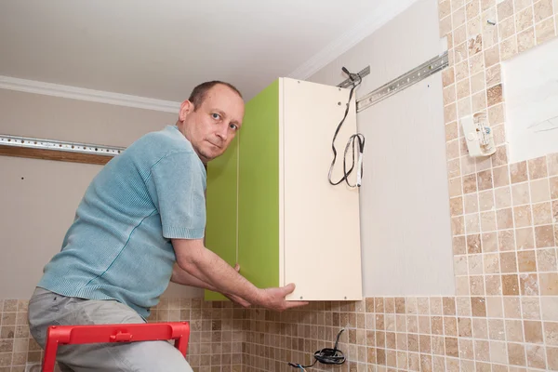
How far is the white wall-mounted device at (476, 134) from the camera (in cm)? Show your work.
Endpoints: (473, 113), (484, 156)
Actual span ≈ 14.5 cm
Apparent span = √((484 - 473)² + (156 - 113)²) = 44 px
Focal length ≈ 540 px
Depth = focal length × actual span / apparent span = 540 × 14.5 / 44 = 178.0 cm
